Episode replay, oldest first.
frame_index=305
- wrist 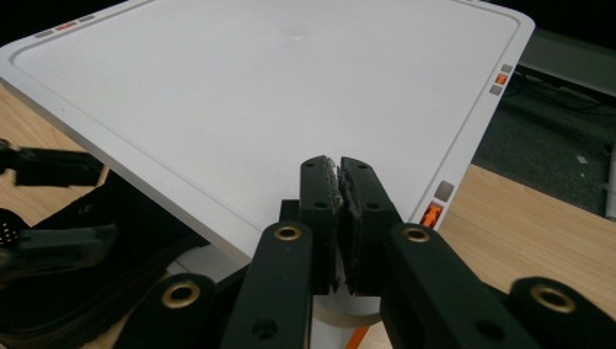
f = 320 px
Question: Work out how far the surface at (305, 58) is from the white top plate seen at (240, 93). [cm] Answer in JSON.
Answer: {"result_cm": 5.3}

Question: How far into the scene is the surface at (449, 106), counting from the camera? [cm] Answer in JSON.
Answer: {"result_cm": 16.9}

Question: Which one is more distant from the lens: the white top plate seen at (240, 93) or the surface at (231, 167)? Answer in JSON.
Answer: {"result": "white top plate seen at (240, 93)"}

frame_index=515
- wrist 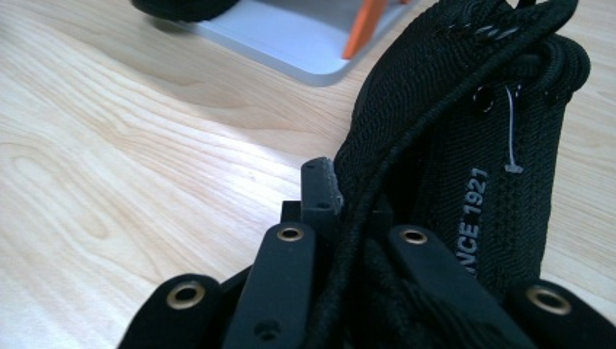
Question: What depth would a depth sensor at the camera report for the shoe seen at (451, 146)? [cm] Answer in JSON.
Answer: {"result_cm": 10.4}

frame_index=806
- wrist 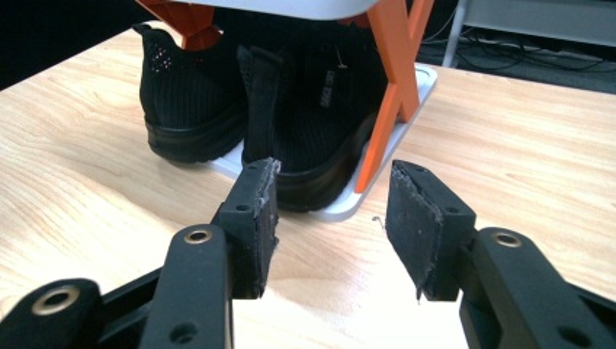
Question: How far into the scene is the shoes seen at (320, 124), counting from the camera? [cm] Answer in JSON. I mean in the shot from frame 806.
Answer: {"result_cm": 24.1}

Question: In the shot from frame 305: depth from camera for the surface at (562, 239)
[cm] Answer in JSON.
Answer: {"result_cm": 30.6}

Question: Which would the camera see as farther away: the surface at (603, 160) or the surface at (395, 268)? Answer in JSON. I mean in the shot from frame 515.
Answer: {"result": "surface at (603, 160)"}

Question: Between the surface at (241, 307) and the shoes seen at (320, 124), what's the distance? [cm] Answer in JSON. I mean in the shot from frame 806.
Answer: {"result_cm": 14.3}

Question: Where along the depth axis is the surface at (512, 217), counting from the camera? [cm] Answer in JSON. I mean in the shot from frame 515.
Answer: {"result_cm": 9.8}

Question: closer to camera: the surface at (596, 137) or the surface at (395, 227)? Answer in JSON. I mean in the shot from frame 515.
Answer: {"result": "surface at (395, 227)"}

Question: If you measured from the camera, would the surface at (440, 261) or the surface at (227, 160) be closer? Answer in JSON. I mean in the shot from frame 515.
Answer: {"result": "surface at (440, 261)"}

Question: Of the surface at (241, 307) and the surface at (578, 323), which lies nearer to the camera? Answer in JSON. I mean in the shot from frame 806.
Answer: {"result": "surface at (578, 323)"}

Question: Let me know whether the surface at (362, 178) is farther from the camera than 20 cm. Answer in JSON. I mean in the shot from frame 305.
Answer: {"result": false}

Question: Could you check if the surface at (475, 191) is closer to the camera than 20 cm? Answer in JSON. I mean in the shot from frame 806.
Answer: {"result": false}

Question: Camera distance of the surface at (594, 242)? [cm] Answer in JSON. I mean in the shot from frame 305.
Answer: {"result_cm": 30.5}

